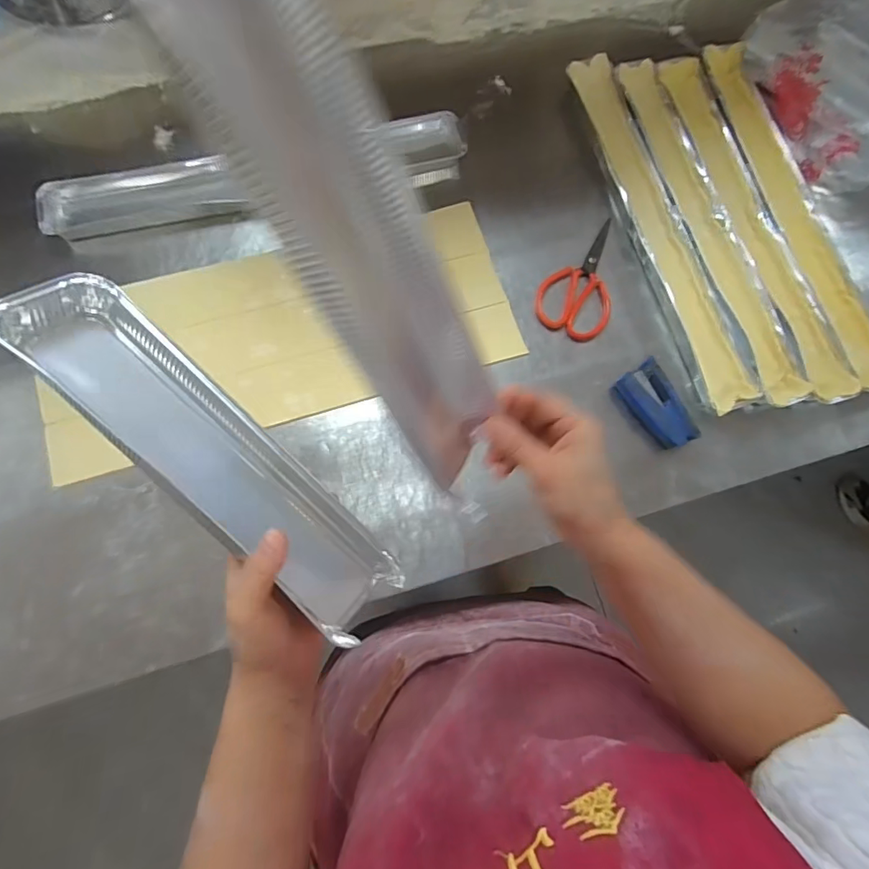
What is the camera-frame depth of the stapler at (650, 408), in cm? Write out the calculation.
Edges: (630, 371), (682, 446)
True size across the line of sight ~ 11.9 cm
Size in the image = sqrt((682 - 630)**2 + (446 - 371)**2) = 91 px
Focal length ~ 500 px
Depth = focal length * true size / size in the image = 500 * 11.9 / 91 = 65.4 cm
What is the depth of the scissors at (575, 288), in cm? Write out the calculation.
Edges: (534, 300), (610, 227)
True size across the line of sight ~ 14.8 cm
Size in the image = sqrt((610 - 534)**2 + (300 - 227)**2) = 105 px
Depth = focal length * true size / size in the image = 500 * 14.8 / 105 = 70.5 cm
